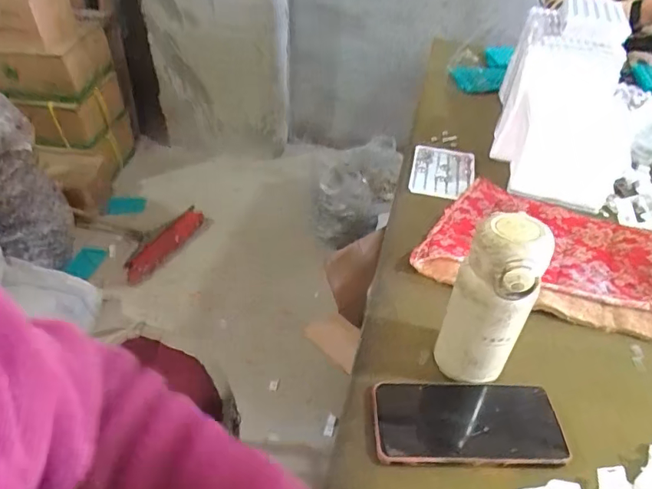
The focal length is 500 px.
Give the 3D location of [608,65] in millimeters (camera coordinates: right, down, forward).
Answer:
(436, -275, 781)

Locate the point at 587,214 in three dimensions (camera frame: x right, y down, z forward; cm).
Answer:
(36.9, -4.2, 70.6)

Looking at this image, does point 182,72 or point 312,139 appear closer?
point 182,72

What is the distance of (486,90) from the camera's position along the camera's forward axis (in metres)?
1.004

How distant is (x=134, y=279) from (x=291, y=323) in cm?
55.8

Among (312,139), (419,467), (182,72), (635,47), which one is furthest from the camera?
(312,139)

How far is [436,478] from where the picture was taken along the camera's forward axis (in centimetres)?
41.0

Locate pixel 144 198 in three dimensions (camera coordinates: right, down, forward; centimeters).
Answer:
(-73.5, -18.4, 202.4)

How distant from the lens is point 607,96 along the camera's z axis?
0.790 metres

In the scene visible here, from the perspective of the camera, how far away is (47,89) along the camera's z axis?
5.832ft

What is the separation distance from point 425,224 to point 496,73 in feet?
1.774

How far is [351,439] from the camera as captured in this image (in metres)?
0.429

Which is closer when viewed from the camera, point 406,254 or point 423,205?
point 406,254

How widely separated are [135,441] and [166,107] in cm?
214.0

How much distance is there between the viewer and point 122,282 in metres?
1.610

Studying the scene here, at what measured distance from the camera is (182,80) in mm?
2045

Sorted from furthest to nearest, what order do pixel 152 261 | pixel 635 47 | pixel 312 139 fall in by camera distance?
pixel 312 139 → pixel 152 261 → pixel 635 47

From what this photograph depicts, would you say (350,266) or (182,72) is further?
(182,72)

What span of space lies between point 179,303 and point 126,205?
0.641 meters

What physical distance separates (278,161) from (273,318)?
732 mm

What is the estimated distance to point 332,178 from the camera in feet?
5.440

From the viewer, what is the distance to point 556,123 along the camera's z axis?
0.735m

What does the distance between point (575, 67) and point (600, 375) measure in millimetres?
499
